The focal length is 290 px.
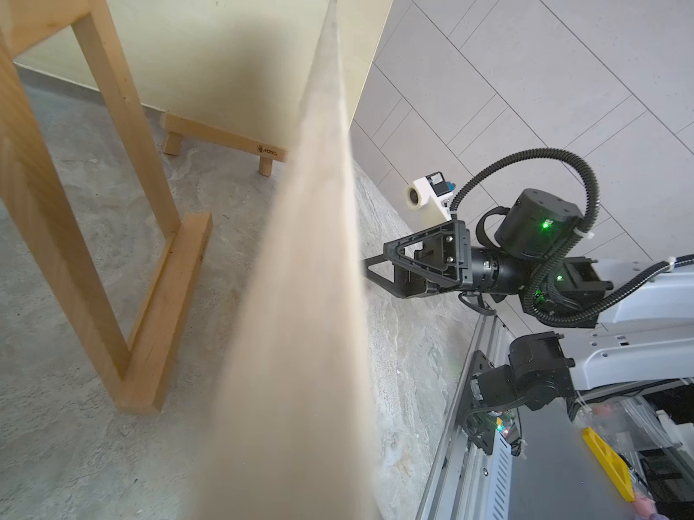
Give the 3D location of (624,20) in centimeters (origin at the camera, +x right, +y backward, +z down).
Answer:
(46.5, -55.9, -37.9)

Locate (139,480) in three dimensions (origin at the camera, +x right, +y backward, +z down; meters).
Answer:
(-0.152, -0.193, 0.152)

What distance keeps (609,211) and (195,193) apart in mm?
772

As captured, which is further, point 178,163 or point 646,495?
point 646,495

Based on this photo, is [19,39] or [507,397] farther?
[507,397]

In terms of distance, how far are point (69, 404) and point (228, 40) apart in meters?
0.39

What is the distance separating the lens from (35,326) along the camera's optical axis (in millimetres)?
200

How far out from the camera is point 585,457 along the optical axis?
0.64 meters

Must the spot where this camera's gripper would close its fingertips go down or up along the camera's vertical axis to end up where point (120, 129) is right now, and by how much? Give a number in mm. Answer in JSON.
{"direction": "up", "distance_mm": 139}

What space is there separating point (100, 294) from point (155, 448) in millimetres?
133

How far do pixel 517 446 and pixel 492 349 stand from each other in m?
0.19

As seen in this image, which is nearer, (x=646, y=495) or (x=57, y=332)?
(x=57, y=332)

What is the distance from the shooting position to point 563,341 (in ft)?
1.55

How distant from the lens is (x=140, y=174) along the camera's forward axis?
0.22 meters

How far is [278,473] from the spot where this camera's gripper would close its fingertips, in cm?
1.6

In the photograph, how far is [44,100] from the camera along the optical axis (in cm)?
30.4

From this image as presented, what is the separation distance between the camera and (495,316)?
0.76m

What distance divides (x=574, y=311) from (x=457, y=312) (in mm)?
283

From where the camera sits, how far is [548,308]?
0.38 m

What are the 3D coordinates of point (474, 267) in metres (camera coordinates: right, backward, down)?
(0.147, -0.357, 0.009)

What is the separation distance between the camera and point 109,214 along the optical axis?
11.14 inches

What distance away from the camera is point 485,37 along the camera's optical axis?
0.64 m

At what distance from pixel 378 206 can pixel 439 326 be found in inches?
11.18

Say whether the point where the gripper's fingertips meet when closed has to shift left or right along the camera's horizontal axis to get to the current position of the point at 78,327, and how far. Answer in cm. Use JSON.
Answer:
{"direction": "left", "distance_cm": 13.9}

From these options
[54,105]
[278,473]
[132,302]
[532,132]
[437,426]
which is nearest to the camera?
[278,473]

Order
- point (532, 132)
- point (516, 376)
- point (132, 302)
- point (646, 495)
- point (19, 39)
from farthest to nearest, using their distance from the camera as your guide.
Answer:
point (646, 495), point (532, 132), point (516, 376), point (132, 302), point (19, 39)

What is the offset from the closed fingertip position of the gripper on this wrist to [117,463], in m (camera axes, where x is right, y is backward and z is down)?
(-0.158, -0.098, 0.084)
